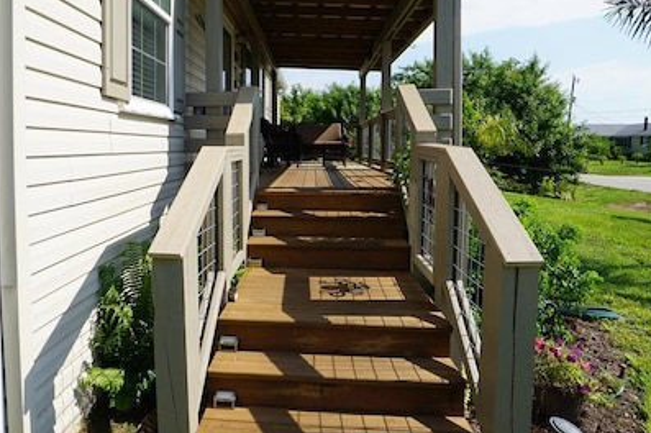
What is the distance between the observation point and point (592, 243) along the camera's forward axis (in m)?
8.79

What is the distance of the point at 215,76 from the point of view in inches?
191

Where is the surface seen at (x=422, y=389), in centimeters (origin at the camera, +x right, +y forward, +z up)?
(52, 291, -95)

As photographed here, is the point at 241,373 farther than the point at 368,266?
No

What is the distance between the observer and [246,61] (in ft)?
30.3

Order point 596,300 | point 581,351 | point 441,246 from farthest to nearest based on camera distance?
point 596,300, point 581,351, point 441,246

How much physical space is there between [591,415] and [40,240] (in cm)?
365

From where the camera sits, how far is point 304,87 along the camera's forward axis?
25631 millimetres

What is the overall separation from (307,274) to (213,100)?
1925mm

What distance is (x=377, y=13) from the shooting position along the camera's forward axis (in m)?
7.69

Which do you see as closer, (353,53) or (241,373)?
(241,373)

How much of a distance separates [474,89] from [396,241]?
18.4 meters

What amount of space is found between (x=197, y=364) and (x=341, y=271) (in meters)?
1.88

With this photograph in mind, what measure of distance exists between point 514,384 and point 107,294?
236cm

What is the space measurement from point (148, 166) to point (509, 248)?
2796mm

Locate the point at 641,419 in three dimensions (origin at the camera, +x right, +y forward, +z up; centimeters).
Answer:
(209, 367, -134)

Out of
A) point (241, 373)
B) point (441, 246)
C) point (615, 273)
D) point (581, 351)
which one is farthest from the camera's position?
point (615, 273)

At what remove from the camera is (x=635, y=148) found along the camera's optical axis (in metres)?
63.9

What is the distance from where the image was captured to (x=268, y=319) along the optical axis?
3.20m

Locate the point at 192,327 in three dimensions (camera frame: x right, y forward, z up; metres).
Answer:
(-0.66, 2.44, -0.54)

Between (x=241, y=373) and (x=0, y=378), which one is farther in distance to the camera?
(x=241, y=373)

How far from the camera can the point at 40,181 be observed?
234 cm

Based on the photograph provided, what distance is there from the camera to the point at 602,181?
1021 inches
